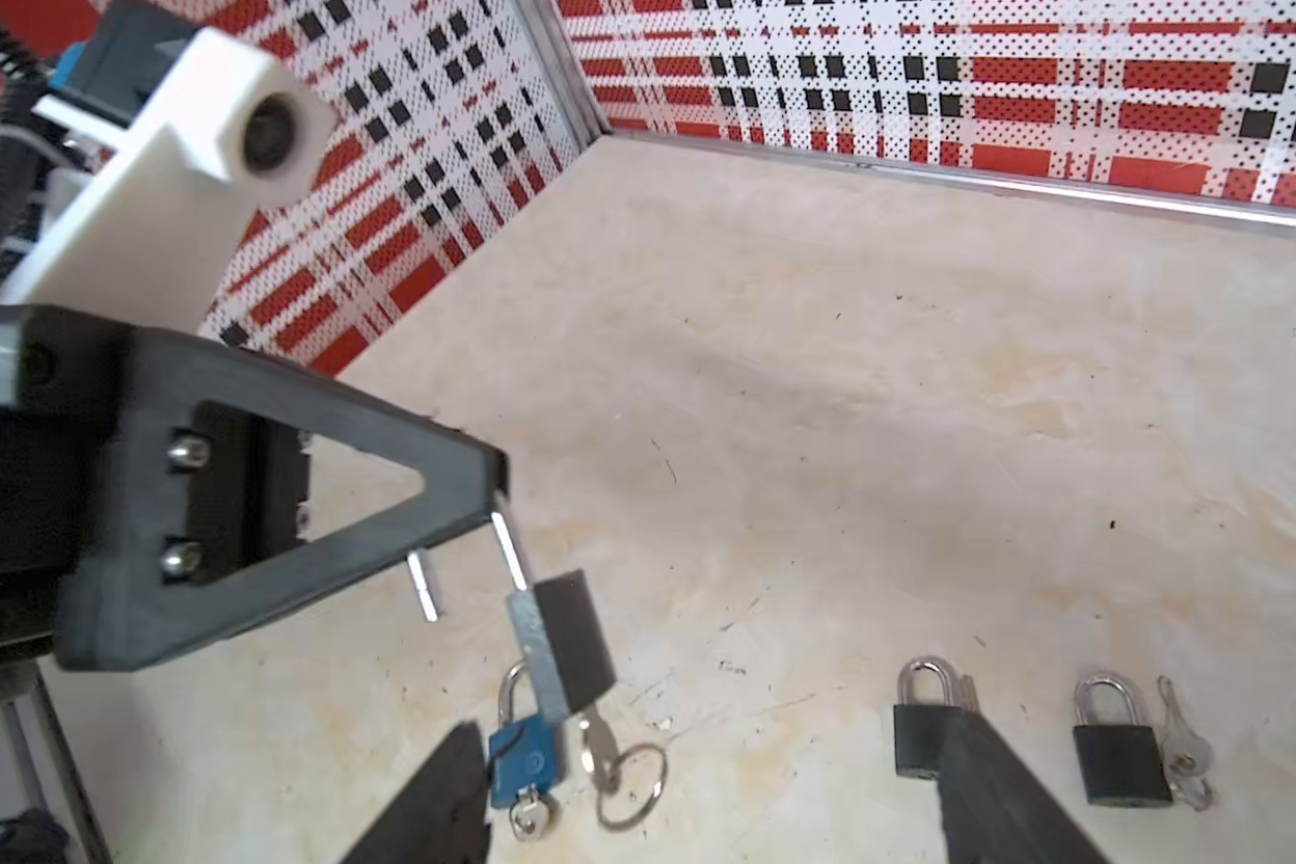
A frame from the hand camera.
Q: Set the gripper width for the dark padlock at (1121,756): how wide is it, in millimetres? Reply in plain English.
A: The breadth of the dark padlock at (1121,756) is about 32 mm.
Q: Tell me: the dark padlock at (1121,756) or the blue padlock at (524,760), which is nearer the camera? Reply in plain English.
A: Of the blue padlock at (524,760) and the dark padlock at (1121,756), the one nearer the lens is the dark padlock.
